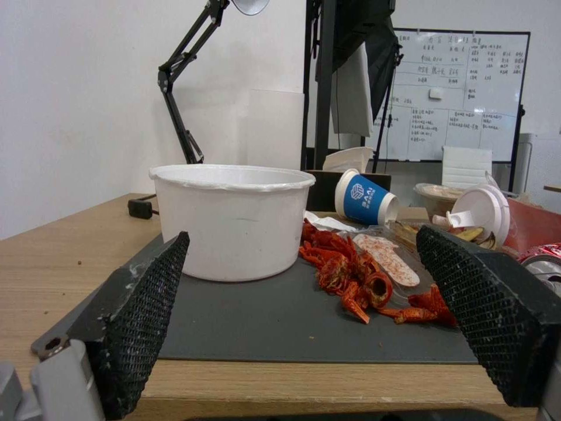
farther-by the spot at pixel (100, 235) vs the spot at pixel (272, 329)	23.4cm.
the spot at pixel (418, 57) camera distance	245.2cm.
depth offset the spot at pixel (470, 40) relative to the spot at pixel (456, 331)	217.3cm.
distance camera to the spot at pixel (241, 110)	78.3cm.
the spot at pixel (532, 228) camera range	42.6cm.
Distance (the spot at pixel (470, 40), the spot at pixel (272, 329))	297.4cm.
